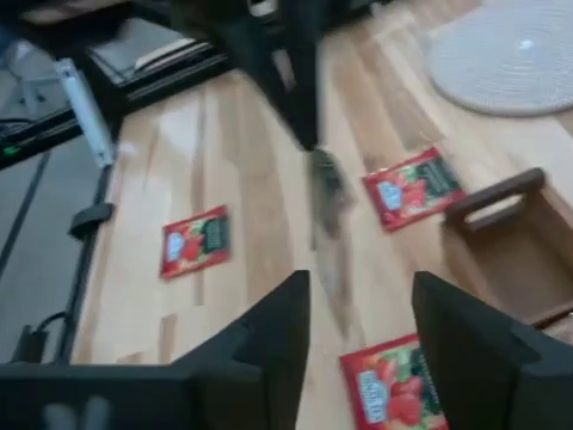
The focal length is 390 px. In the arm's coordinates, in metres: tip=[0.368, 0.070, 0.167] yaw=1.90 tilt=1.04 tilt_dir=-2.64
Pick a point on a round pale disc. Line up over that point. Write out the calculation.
Round pale disc: at (533, 42)
Spot straight below the gripper: (423, 410)
Error right in the image ≈ 0.165 m
Error up in the image ≈ 0.336 m
Image right, in the arm's axes = (cos(yaw), sin(yaw)) = (cos(1.90), sin(1.90)) = (-0.323, 0.946)
Image up, in the arm's axes = (-sin(yaw), cos(yaw)) = (-0.946, -0.323)
Move = error right × image right + error up × image up = 0.165 × (-0.323, 0.946) + 0.336 × (-0.946, -0.323) = (-0.371, 0.048) m
Target = tip + move = (0.368, 0.070) + (-0.371, 0.048) = (-0.003, 0.118) m
Length of the move = √((-0.371)² + 0.048²) = 0.374 m
Already lined up (within 0.02 m)? 0.374 ≥ 0.02, so no
